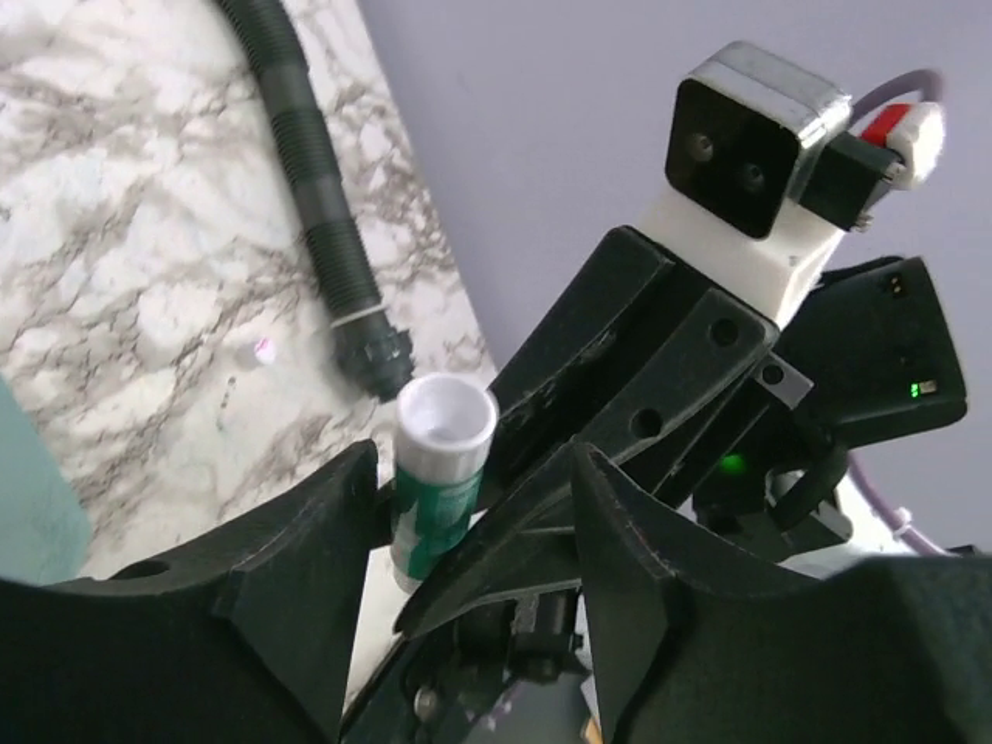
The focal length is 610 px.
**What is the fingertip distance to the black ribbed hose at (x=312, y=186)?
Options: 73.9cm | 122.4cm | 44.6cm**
44.6cm

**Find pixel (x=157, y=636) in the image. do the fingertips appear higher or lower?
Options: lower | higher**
higher

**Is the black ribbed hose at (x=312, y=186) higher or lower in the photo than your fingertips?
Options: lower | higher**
higher

